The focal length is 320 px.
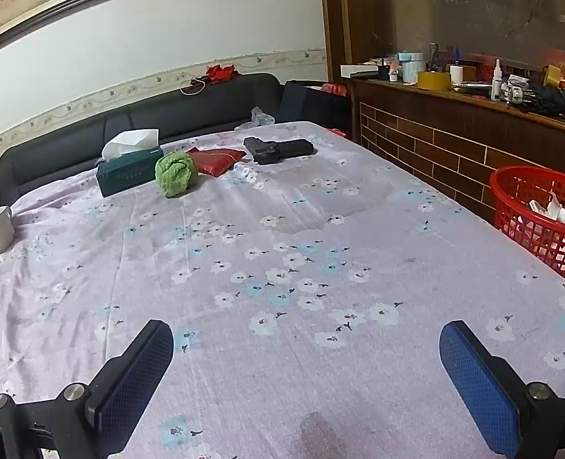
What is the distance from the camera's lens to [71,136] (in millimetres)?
1377

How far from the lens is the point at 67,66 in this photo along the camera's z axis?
4.472ft

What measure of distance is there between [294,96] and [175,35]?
832 mm

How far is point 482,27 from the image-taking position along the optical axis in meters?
0.676

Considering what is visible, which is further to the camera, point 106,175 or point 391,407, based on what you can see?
point 106,175

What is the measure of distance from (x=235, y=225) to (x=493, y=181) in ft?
1.077

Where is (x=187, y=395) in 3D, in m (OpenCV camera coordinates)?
(-0.067, 0.112, 0.188)

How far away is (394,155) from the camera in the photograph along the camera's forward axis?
42.54 inches

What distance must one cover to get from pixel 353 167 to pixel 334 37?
1308 mm

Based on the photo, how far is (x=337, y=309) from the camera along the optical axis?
0.246 metres

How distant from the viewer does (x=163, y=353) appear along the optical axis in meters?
0.097

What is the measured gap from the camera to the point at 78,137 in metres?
1.381

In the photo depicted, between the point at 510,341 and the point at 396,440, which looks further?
the point at 510,341

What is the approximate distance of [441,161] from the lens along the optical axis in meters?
0.836

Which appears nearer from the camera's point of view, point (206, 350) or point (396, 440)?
point (396, 440)

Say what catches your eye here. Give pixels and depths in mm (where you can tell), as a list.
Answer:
- green tissue box (126, 169): 547 mm
- cluttered wooden counter (479, 95): 670 mm
- black sofa (129, 125)
- green crumpled cloth (175, 174): 482 mm
- red pouch (215, 159): 578 mm
- flowered tablecloth (258, 280): 291 mm

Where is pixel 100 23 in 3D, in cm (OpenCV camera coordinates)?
(-107.7, -116.9, 131.4)

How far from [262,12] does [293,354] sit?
191.1cm
